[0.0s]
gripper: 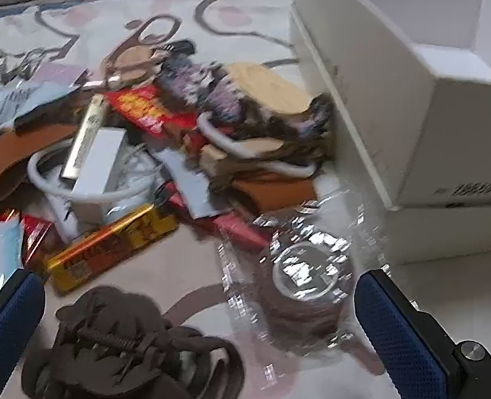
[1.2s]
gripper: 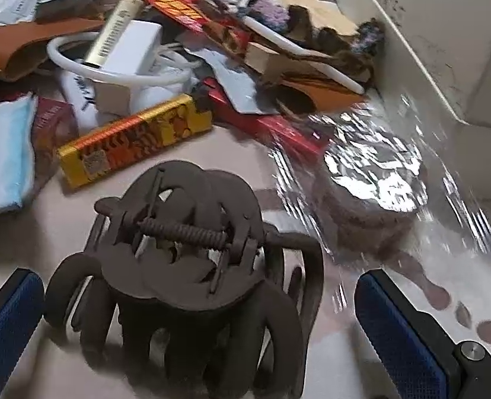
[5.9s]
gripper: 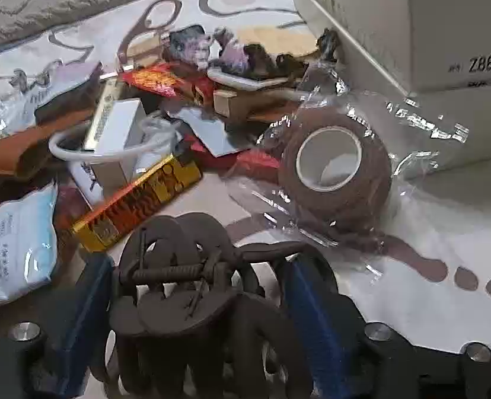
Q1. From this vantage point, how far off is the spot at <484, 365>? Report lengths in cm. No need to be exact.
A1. 6

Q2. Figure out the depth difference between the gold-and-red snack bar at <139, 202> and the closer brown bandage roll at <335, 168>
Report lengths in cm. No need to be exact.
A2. 4

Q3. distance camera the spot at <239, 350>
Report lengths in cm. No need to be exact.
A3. 10

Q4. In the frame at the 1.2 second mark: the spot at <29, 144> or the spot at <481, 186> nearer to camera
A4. spot at <29, 144>

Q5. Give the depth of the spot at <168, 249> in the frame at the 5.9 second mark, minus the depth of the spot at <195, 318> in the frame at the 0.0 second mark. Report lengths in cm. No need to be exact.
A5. -6

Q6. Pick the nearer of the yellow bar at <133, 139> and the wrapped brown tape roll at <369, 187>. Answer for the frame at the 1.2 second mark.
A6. wrapped brown tape roll

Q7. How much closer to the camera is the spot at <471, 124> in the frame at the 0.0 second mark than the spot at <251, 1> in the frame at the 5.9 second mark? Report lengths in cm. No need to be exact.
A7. 28

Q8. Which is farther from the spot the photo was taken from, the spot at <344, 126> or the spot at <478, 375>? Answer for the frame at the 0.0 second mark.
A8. spot at <344, 126>

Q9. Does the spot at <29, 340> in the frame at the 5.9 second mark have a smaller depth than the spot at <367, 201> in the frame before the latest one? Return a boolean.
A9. true

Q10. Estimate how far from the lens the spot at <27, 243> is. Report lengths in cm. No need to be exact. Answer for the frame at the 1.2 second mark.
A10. 13

